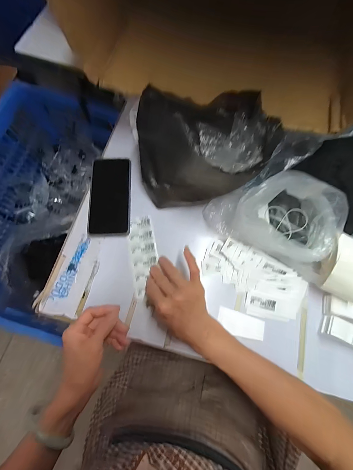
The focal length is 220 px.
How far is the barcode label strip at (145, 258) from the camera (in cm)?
41.0
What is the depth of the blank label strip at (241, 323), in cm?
38.6
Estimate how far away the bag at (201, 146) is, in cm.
36.3
